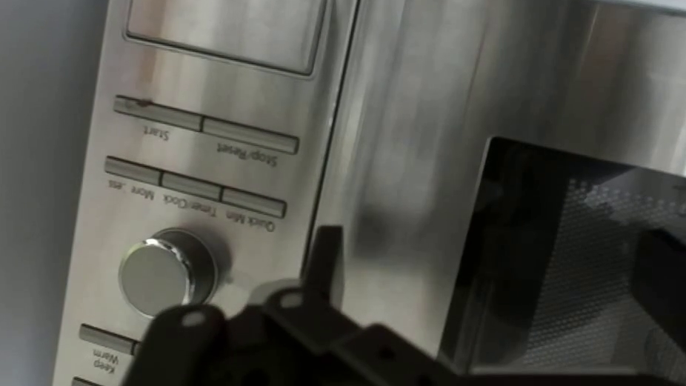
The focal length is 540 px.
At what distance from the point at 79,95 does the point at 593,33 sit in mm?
214

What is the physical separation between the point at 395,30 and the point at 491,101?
0.037m

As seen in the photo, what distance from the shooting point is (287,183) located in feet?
0.602

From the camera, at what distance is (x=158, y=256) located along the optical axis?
0.182 metres

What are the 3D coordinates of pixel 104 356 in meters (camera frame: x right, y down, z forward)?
(-0.087, 0.060, 0.208)

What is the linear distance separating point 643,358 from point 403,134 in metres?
0.103

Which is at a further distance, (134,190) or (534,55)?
(134,190)

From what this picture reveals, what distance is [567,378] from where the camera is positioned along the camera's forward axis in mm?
91

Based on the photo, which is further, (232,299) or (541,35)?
(232,299)

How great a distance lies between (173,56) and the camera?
18.8 centimetres

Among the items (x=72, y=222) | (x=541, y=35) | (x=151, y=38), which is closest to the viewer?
(x=541, y=35)

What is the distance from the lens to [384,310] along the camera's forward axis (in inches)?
7.17

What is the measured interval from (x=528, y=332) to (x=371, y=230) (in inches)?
2.38

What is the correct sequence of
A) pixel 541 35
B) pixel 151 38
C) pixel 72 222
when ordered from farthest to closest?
pixel 72 222
pixel 151 38
pixel 541 35

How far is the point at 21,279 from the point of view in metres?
0.245

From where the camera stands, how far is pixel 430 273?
17.7 centimetres

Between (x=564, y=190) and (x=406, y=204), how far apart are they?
0.049m

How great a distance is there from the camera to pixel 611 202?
161mm

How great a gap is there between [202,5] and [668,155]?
0.154 meters

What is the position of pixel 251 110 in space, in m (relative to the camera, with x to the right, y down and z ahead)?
(-0.030, -0.028, 0.183)

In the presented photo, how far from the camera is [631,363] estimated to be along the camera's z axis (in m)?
0.167

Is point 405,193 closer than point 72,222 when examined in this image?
Yes

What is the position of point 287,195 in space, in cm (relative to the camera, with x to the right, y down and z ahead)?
(-1.9, 0.1, 18.4)
